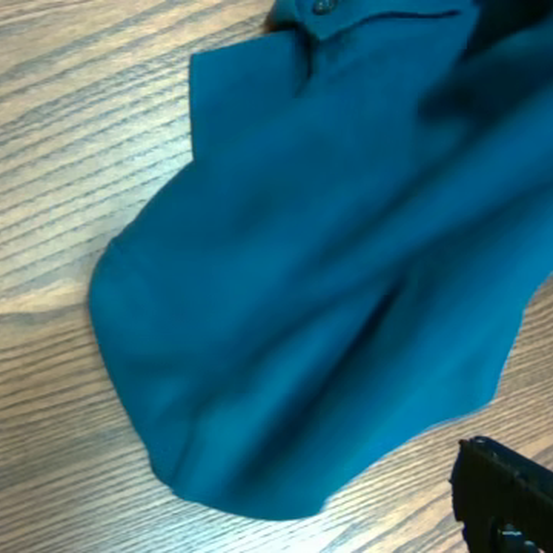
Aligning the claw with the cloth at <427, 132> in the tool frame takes 0.101 m right and 0.029 m up.
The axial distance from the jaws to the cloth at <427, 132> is 0.181 m.
